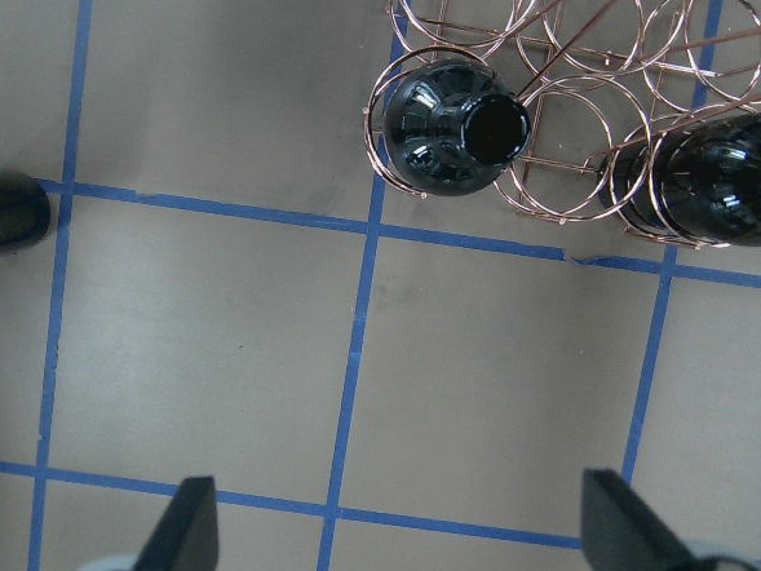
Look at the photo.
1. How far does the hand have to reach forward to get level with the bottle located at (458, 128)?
7.6 centimetres
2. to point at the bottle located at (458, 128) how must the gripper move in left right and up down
right 2.8 centimetres and up 10.1 centimetres
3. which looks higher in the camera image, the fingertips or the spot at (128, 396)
the spot at (128, 396)
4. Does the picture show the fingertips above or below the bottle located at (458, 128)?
below
